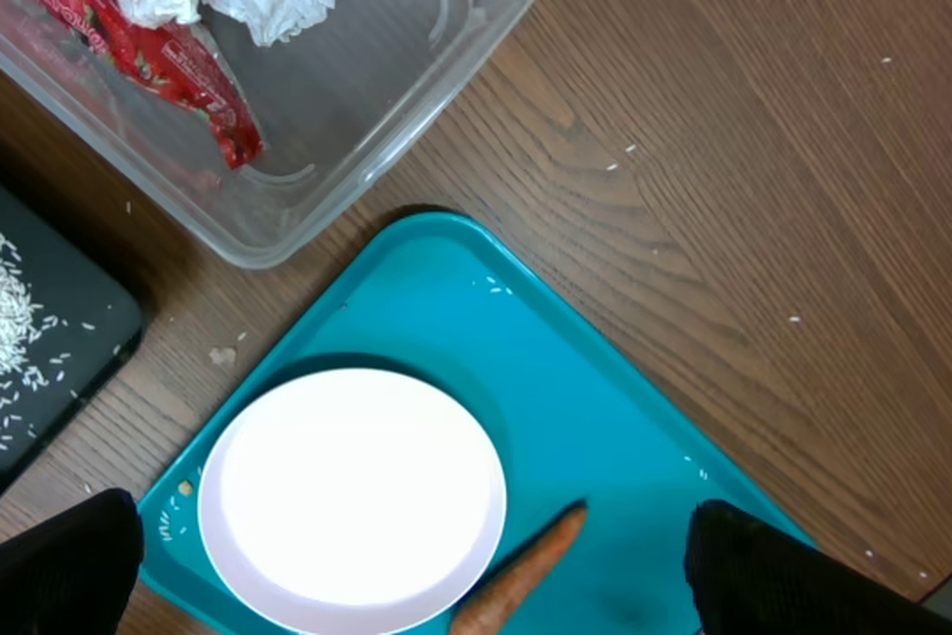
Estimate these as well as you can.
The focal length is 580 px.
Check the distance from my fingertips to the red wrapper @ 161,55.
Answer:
about 25.9 centimetres
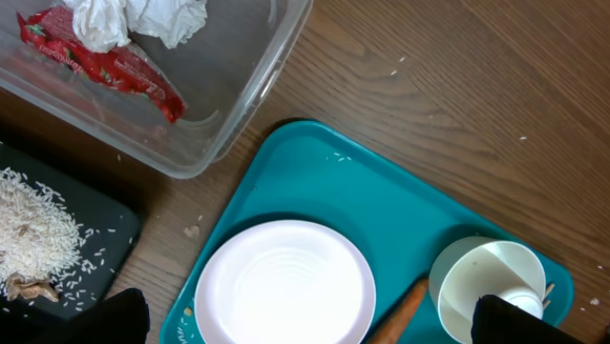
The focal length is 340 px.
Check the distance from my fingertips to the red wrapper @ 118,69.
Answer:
about 26.5 centimetres
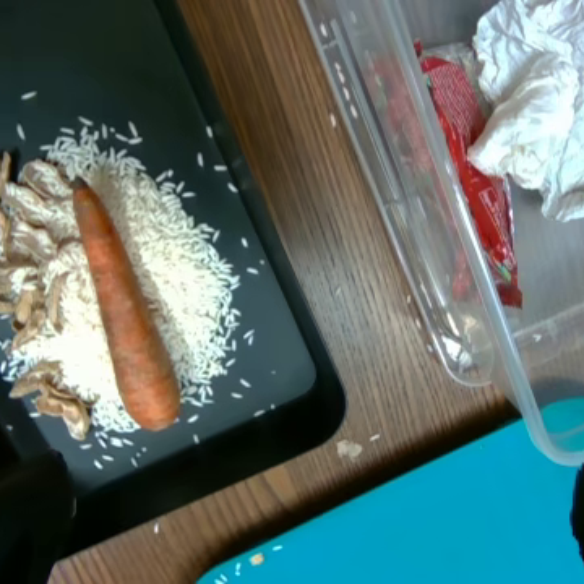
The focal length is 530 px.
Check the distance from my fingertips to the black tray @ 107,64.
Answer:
about 23.0 centimetres
